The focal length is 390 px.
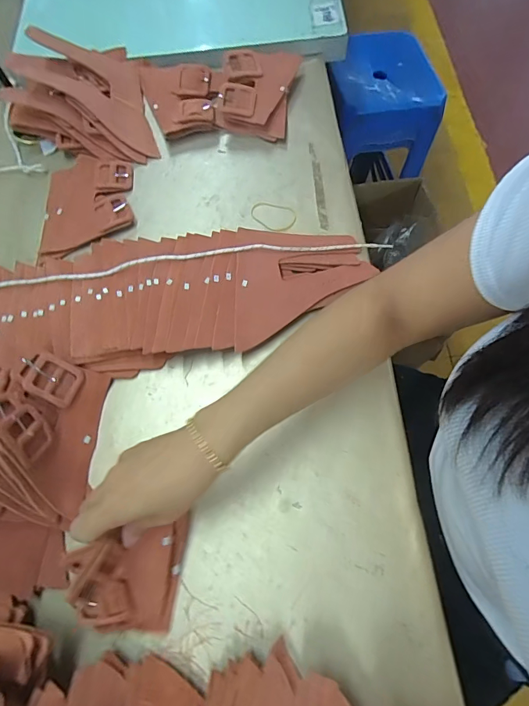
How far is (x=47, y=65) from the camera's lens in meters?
0.528

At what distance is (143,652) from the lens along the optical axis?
375 mm

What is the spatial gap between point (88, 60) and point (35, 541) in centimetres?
62.7

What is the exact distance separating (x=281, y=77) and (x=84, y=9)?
37.12 inches

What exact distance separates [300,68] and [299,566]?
0.689m

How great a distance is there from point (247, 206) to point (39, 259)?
287 mm

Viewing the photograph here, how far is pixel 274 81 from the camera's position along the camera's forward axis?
0.573m

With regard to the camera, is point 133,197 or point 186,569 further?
point 133,197

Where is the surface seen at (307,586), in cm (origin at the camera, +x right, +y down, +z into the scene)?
(4.2, 22.9, 38.3)

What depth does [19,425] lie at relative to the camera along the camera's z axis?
0.378 m

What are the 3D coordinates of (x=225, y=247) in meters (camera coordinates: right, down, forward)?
(-0.049, -0.131, 0.483)

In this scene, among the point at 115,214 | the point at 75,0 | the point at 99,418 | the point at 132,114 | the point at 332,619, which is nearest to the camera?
the point at 332,619

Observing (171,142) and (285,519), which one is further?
(171,142)

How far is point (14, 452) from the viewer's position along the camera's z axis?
364 mm

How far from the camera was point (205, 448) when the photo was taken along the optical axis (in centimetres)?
30.0

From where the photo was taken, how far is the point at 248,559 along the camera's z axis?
0.396 metres

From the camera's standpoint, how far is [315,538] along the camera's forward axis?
15.63 inches

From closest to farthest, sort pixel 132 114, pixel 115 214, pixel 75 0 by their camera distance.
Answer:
pixel 115 214 → pixel 132 114 → pixel 75 0

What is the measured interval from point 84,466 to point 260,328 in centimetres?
25.0

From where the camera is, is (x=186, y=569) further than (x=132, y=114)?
No

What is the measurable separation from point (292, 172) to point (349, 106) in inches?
17.21

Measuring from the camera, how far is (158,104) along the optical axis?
596 millimetres

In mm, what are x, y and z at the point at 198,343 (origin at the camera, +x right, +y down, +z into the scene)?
(-75, -10, 441)
